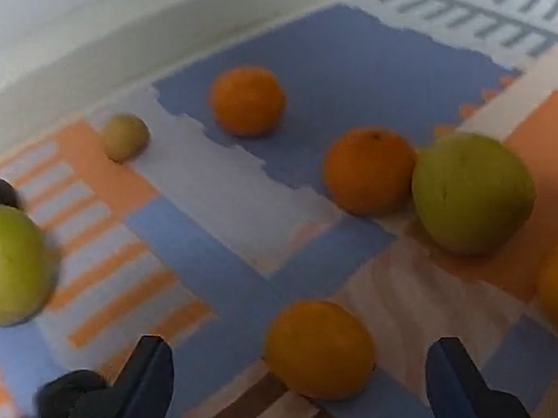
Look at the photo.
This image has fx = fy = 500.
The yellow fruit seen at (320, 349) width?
3.4 cm

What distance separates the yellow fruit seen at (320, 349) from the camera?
14.5 cm

